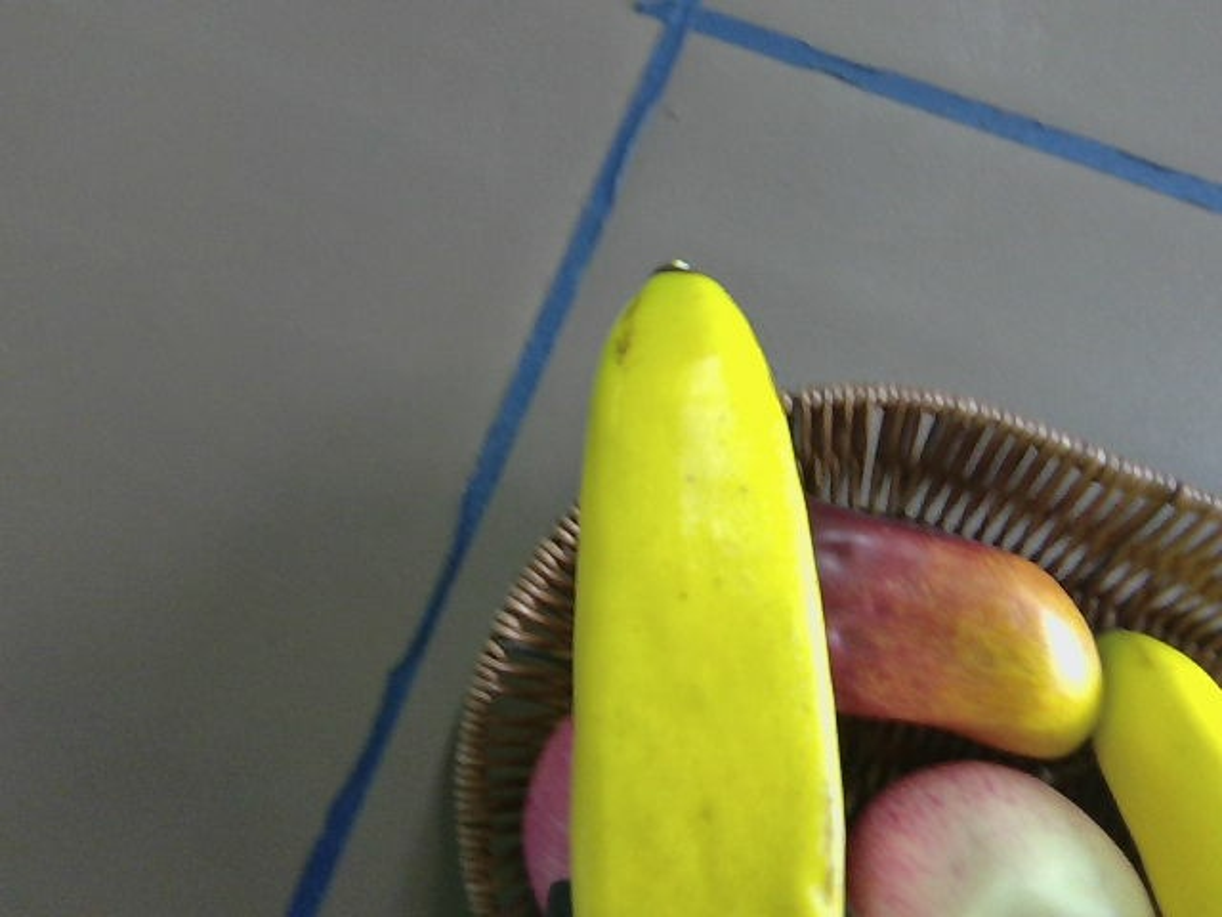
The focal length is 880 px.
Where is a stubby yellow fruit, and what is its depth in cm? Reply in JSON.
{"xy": [707, 759], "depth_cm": 10.9}
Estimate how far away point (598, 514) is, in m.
0.131
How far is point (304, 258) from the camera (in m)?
0.325
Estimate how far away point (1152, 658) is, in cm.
24.3
